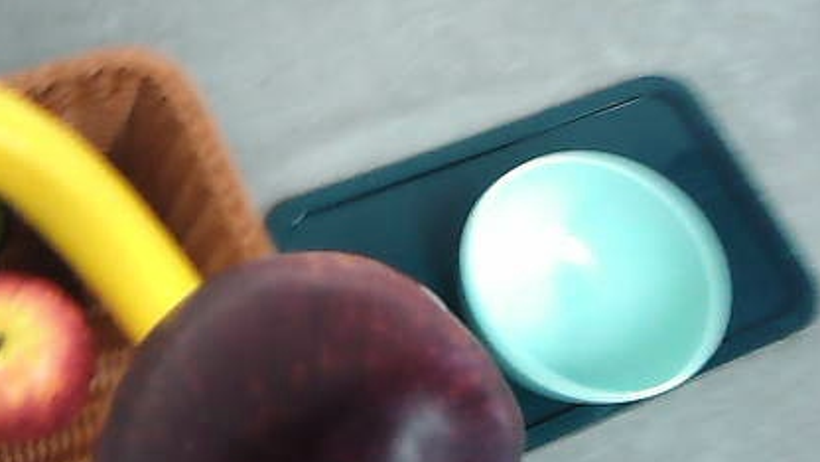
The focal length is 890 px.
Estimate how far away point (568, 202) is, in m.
0.452
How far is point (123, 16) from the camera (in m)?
0.497
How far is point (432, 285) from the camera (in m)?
0.461
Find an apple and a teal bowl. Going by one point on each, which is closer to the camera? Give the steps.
Apple: pixel (4, 346), depth ≈ 34.4 cm
Teal bowl: pixel (592, 265), depth ≈ 46.6 cm
Comparison: 34.4 < 46.6
Closer: apple
